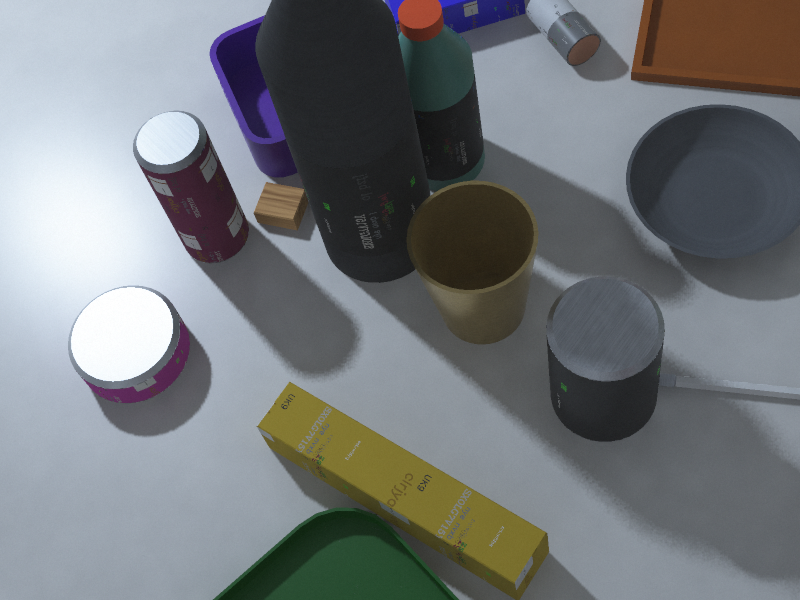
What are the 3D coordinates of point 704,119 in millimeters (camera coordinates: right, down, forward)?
(233, -138, 962)

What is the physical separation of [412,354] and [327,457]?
0.12 meters

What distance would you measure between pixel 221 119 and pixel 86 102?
124mm

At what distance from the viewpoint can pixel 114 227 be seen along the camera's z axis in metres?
1.01

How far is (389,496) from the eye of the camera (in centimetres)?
83.0

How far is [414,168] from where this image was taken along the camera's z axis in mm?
868

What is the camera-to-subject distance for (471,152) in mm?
959

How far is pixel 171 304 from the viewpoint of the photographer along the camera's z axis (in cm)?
93.5

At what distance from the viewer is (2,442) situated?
93.5 cm

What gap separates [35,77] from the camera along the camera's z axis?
110.0 cm

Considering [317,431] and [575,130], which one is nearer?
[317,431]

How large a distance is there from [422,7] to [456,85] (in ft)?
0.20

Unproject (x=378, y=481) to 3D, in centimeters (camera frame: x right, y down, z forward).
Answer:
(-1.4, 12.0, 83.6)

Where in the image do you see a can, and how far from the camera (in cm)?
[191, 185], 88.9 cm

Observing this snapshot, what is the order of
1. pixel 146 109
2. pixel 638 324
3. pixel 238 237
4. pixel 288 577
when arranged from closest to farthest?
pixel 638 324 < pixel 288 577 < pixel 238 237 < pixel 146 109

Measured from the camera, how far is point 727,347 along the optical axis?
89.4 cm

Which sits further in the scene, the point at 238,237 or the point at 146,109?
the point at 146,109

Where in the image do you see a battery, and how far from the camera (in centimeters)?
(564, 29), 100.8 centimeters

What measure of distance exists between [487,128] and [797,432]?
340 mm
